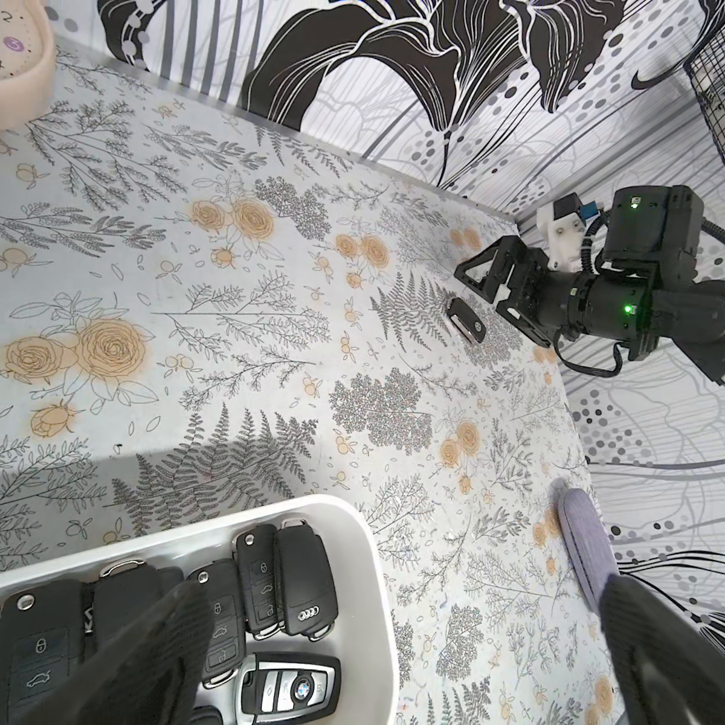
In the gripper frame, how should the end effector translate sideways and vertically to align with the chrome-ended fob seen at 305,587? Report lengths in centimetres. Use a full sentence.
To line the gripper up with the chrome-ended fob seen at 305,587 in its own frame, it should move 6.7 centimetres left and 17.6 centimetres down.
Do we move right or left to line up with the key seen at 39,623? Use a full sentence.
The key seen at 39,623 lies to the gripper's left.
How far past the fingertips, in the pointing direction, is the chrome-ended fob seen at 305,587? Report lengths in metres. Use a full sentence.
In the pointing direction, the distance still to close between the jaws and the chrome-ended fob seen at 305,587 is 0.131 metres.
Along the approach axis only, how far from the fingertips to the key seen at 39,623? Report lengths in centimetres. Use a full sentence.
Depth-wise, along the approach, the key seen at 39,623 lies in front of the fingers by 6.7 centimetres.
